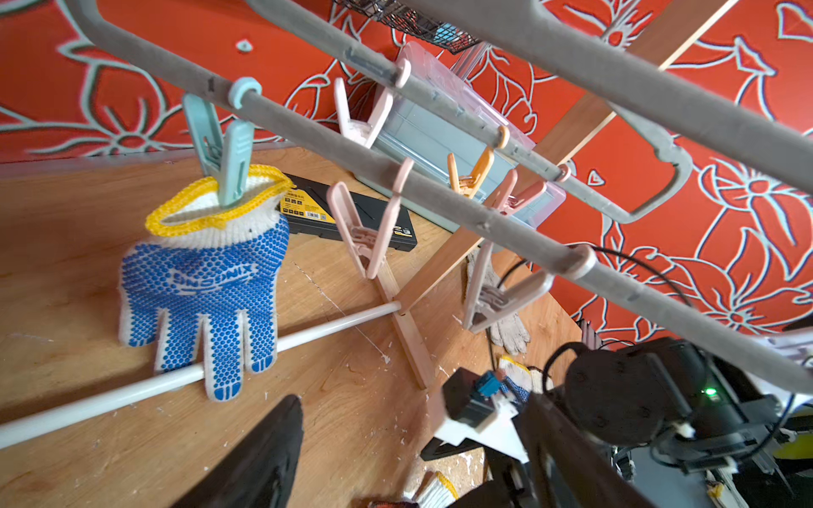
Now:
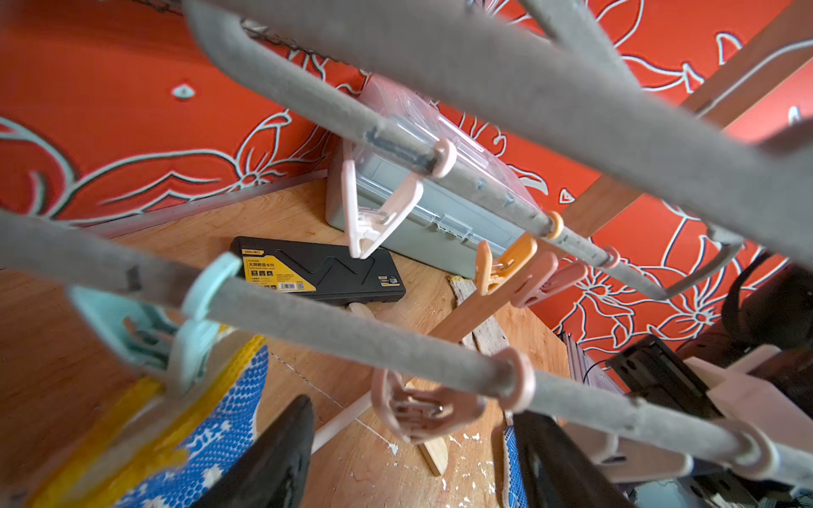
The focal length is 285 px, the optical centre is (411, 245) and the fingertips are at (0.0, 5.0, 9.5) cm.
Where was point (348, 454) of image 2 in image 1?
[346, 351]
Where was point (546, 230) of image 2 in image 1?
[497, 140]
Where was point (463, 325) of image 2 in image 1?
[452, 254]
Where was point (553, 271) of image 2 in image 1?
[514, 184]
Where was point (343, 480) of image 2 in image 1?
[339, 367]
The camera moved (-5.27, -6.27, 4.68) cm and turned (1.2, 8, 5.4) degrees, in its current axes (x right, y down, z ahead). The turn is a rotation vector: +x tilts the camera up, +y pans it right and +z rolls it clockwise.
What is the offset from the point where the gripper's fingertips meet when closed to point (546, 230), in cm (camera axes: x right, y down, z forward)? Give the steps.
In image 1: (497, 140)
Lens distortion: small
Corrected for the turn = (497, 140) rotated by (-1.2, -8, -5.4) degrees = (445, 144)
Shift in x = 445 − 546 = -101 px
Pixels from centre = 445 − 411 = 34 px
Depth = (focal length × move right − pixels from centre × move ahead) ÷ shift = (285 × (-5.27) − 34 × 4.68) ÷ (-101) = (-1501.95 − 159.12) ÷ (-101) = -1661.07 ÷ (-101) = 16.4 cm
Right of the camera = (x − centre x) × depth ÷ focal length = (546 − 411) × 16.4 ÷ 285 = 7.8 cm
Down from the camera = (y − centre y) × depth ÷ focal length = (230 − 245) × 16.4 ÷ 285 = -0.9 cm
From the fingertips = (right, down, depth) − fingertips = (7.8, -0.9, 16.4) − (0.0, 5.0, 9.5) = (7.8, -5.9, 6.9) cm
Would closing now pinch that exact spot? no
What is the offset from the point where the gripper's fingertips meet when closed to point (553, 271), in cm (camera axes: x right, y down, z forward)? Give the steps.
In image 1: (514, 184)
Lens distortion: small
Corrected for the turn = (514, 184) rotated by (-1.2, -8, -5.4) degrees = (465, 185)
Shift in x = 465 − 553 = -88 px
Pixels from centre = 465 − 411 = 54 px
Depth = (focal length × move right − pixels from centre × move ahead) ÷ shift = (285 × (-5.27) − 54 × 4.68) ÷ (-88) = (-1501.95 − 252.72) ÷ (-88) = -1754.67 ÷ (-88) = 19.9 cm
Right of the camera = (x − centre x) × depth ÷ focal length = (553 − 411) × 19.9 ÷ 285 = 9.9 cm
Down from the camera = (y − centre y) × depth ÷ focal length = (271 − 245) × 19.9 ÷ 285 = 1.8 cm
From the fingertips = (right, down, depth) − fingertips = (9.9, 1.8, 19.9) − (0.0, 5.0, 9.5) = (9.9, -3.2, 10.4) cm
Would closing now pinch that exact spot? no
